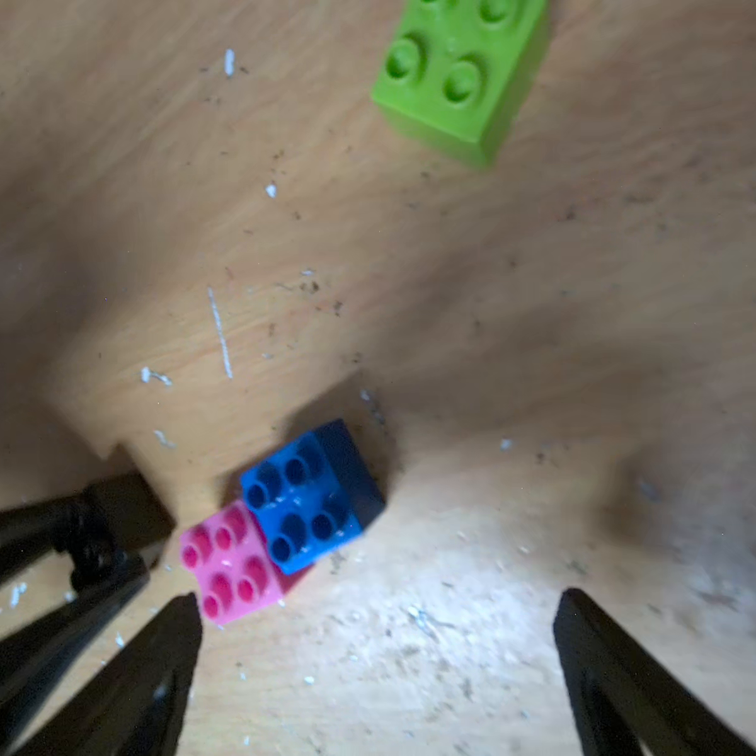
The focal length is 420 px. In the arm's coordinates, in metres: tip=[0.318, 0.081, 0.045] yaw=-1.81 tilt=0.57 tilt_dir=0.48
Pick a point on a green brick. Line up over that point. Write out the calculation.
Green brick: at (466, 51)
Where the gripper would land: (415, 545)
Error right in the image ≈ 0.017 m
Error up in the image ≈ 0.120 m
Image right, in the arm's axes = (cos(yaw), sin(yaw)) = (cos(-1.81), sin(-1.81)) = (-0.237, -0.972)
Image up, in the arm's axes = (-sin(yaw), cos(yaw)) = (0.972, -0.237)
Move = error right * image right + error up * image up = 0.017 * (-0.237, -0.972) + 0.120 * (0.972, -0.237) = (0.113, -0.045) m
Target = tip + move = (0.318, 0.081) + (0.113, -0.045) = (0.431, 0.036) m
Distance to move = sqrt(0.113^2 + (-0.045)^2) = 0.122 m
Lined up to begin with (within 0.02 m)? 0.122 >= 0.02, so no
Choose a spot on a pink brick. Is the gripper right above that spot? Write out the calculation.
Pink brick: at (222, 547)
Where the gripper would land: (415, 545)
Error right in the image ≈ -0.059 m
Error up in the image ≈ -0.003 m
Image right, in the arm's axes = (cos(yaw), sin(yaw)) = (cos(-1.81), sin(-1.81)) = (-0.237, -0.972)
Image up, in the arm's axes = (-sin(yaw), cos(yaw)) = (0.972, -0.237)
Move = error right * image right + error up * image up = -0.059 * (-0.237, -0.972) + (-0.003) * (0.972, -0.237) = (0.011, 0.058) m
Target = tip + move = (0.318, 0.081) + (0.011, 0.058) = (0.329, 0.139) m
Distance to move = sqrt(0.011^2 + 0.058^2) = 0.059 m
Lined up (within 0.02 m)? 0.059 >= 0.02, so no
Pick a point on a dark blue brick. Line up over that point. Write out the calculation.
Dark blue brick: at (315, 499)
Where the gripper would land: (415, 545)
Error right in the image ≈ -0.024 m
Error up in the image ≈ 0.016 m
Image right, in the arm's axes = (cos(yaw), sin(yaw)) = (cos(-1.81), sin(-1.81)) = (-0.237, -0.972)
Image up, in the arm's axes = (-sin(yaw), cos(yaw)) = (0.972, -0.237)
Move = error right * image right + error up * image up = -0.024 * (-0.237, -0.972) + 0.016 * (0.972, -0.237) = (0.021, 0.020) m
Target = tip + move = (0.318, 0.081) + (0.021, 0.020) = (0.339, 0.101) m
Distance to move = sqrt(0.021^2 + 0.020^2) = 0.029 m
Lined up to begin with (within 0.02 m)? 0.029 >= 0.02, so no
